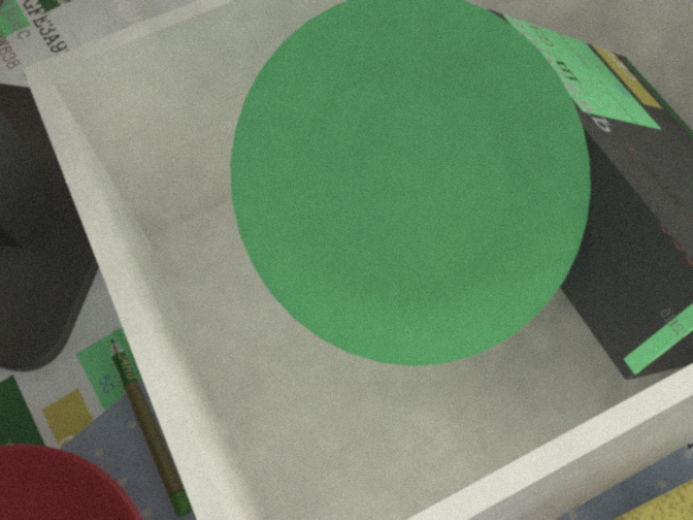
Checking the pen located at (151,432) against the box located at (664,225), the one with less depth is the box.
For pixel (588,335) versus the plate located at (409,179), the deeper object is pixel (588,335).
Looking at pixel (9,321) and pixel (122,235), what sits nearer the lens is pixel (122,235).
